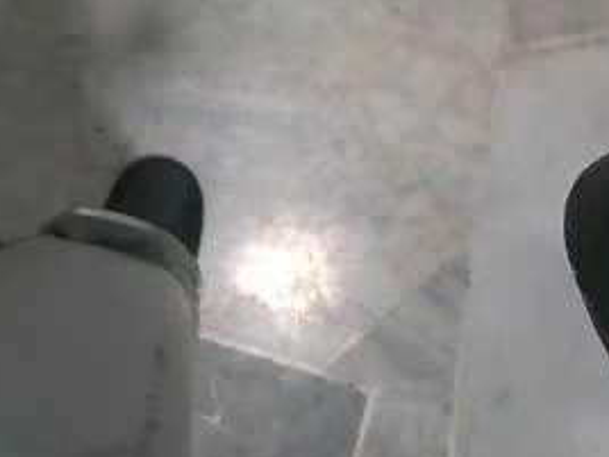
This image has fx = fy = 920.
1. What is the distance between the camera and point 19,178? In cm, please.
60.2 centimeters or so.
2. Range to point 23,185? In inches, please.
Approximately 23.7 inches.
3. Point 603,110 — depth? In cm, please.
65.0 centimeters from the camera.
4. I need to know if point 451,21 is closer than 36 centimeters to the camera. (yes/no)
no
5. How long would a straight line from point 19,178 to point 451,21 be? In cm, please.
Straight line: 31.3 centimeters.
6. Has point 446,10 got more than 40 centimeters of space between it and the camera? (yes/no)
yes
